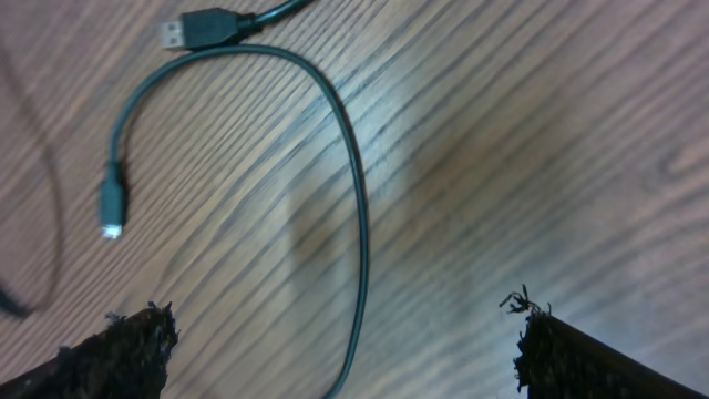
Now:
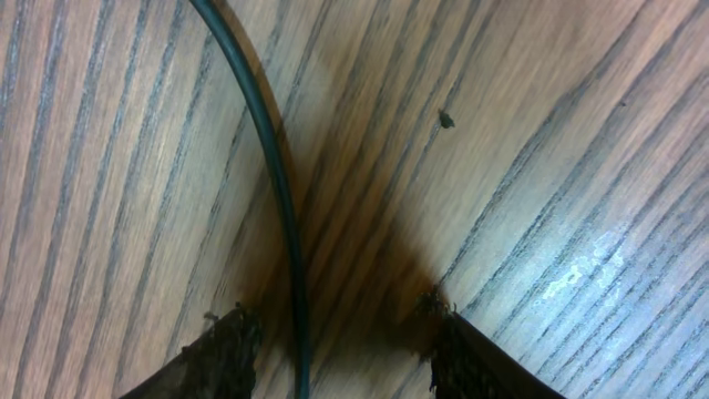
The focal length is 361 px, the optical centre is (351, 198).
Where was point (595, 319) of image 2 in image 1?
out of view
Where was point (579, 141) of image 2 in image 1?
out of view
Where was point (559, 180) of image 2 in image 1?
out of view
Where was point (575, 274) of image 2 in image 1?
out of view
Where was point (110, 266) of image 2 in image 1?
[511, 63]
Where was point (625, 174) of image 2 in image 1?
out of view
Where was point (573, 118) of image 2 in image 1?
out of view
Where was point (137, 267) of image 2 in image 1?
[528, 70]
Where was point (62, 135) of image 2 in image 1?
out of view
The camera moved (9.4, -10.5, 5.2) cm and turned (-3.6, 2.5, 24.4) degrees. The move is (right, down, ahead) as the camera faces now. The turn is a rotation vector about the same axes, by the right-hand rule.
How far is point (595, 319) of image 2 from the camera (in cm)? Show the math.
Same point in image 1: out of view, so can't triangulate
Depth ≈ 9.3 cm
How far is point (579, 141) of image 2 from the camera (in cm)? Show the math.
Same point in image 1: out of view, so can't triangulate
Depth ≈ 8.2 cm
